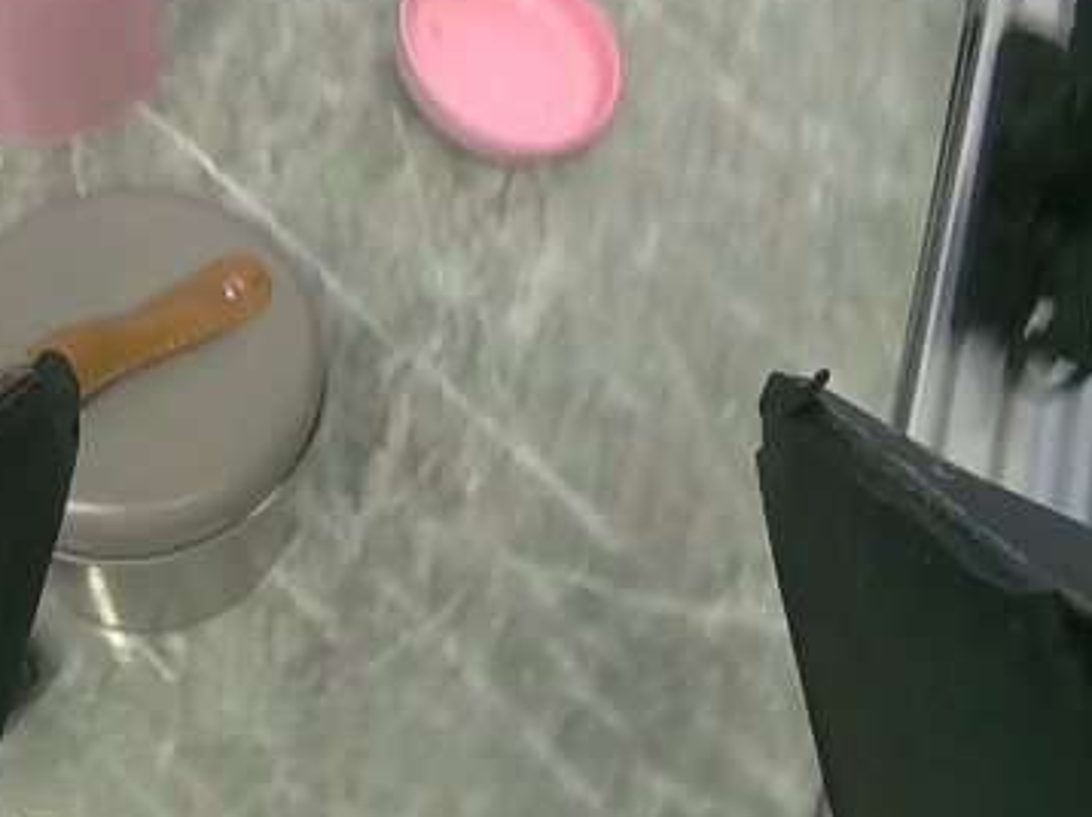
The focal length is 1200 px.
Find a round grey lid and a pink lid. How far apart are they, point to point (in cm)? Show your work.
Round grey lid: at (193, 443), depth ≈ 31.6 cm
Pink lid: at (510, 65), depth ≈ 57.8 cm
Offset in the image plane ≈ 17.0 cm
Depth offset = 57.8 − 31.6 = 26.2 cm
Distance = √(offset in the image plane² + depth offset²) = √(17.0² + 26.2²) = 31.2 cm
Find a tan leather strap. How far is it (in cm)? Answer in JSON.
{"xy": [227, 294], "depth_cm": 33.1}
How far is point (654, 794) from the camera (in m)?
0.45
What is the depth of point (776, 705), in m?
0.48
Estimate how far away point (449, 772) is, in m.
0.44
